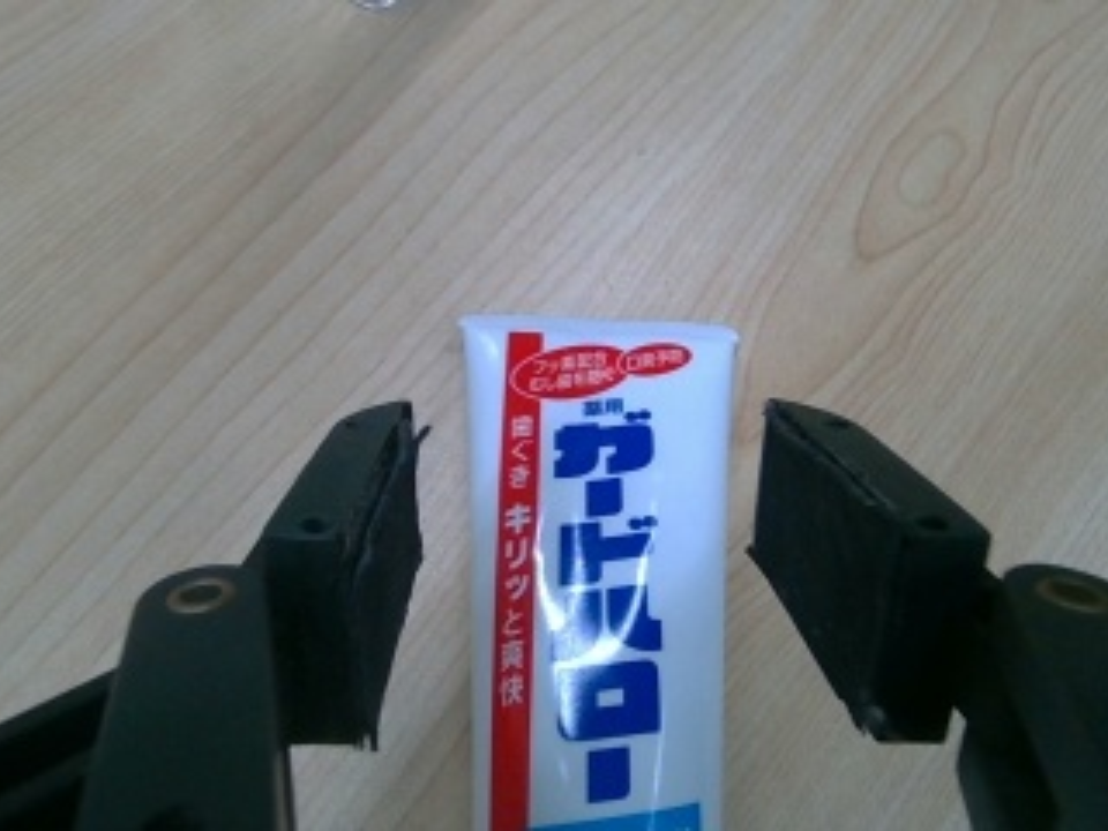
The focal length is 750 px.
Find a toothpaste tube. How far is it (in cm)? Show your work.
Position in the image: (604, 573)
Edge pixels: (472, 573), (721, 573)
Size in pixels = 721 - 472 = 249 px
Real size ≈ 4.7 cm
Depth = focal length × real size / size in pixels = 750 × 4.7 / 249 = 14.2 cm
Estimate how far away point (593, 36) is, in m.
0.198
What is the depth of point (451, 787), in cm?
15.0
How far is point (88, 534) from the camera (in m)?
0.165
